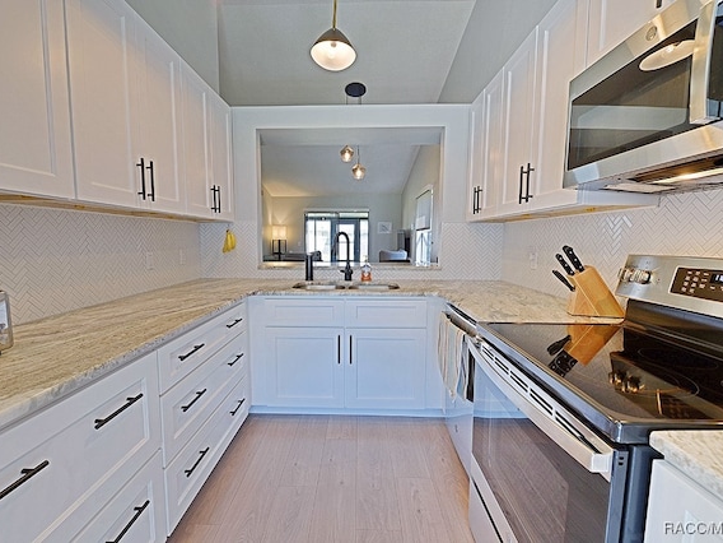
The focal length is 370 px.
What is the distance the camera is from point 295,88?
14.0 ft

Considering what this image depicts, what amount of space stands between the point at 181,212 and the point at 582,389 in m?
2.09

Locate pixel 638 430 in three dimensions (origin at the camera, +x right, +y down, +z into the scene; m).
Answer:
(0.50, 0.28, 0.69)

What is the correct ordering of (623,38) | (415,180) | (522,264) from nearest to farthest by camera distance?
1. (623,38)
2. (522,264)
3. (415,180)

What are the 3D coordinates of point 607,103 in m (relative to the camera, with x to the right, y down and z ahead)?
(0.76, -0.52, 1.18)

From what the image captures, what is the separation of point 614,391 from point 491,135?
199 centimetres

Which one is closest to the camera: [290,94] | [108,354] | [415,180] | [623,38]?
[108,354]

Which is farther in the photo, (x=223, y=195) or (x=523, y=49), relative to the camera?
(x=223, y=195)

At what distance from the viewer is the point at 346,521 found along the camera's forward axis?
1.65 m

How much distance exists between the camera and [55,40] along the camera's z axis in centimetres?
121

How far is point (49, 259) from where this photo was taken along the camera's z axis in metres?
1.55

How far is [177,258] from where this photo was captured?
107 inches

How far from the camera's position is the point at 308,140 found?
10.8 feet

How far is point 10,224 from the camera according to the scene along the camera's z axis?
4.56 ft

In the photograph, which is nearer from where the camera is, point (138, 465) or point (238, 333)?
point (138, 465)

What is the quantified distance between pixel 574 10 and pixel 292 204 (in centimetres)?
894

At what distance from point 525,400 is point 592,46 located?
1.30 metres

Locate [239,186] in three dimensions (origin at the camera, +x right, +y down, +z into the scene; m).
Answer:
(-1.01, -0.70, 3.04)

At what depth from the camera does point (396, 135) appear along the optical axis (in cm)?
317

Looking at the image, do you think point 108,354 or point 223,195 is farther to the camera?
point 223,195

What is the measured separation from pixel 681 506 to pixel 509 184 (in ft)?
5.85

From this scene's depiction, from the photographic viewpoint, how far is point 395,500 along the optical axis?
1.80m

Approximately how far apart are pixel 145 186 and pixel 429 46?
3314mm
